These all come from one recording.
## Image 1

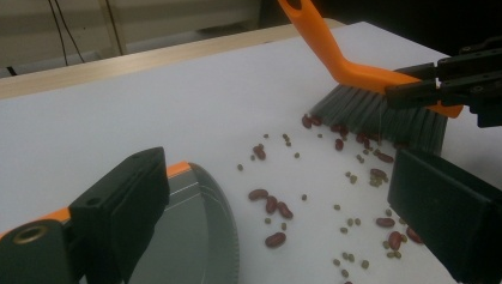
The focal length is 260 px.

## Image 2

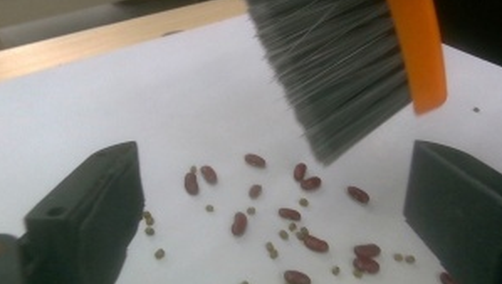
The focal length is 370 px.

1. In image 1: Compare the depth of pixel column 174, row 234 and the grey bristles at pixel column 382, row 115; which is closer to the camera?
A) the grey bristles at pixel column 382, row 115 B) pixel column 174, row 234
B
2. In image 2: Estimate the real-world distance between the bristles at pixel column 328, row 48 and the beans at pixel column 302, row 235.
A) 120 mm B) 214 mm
A
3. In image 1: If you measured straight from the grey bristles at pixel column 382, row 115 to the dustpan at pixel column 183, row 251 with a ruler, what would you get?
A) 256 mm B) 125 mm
A
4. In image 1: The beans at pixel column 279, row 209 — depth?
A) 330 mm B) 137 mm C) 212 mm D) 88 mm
C
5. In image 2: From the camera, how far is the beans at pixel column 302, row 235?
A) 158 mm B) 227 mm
B
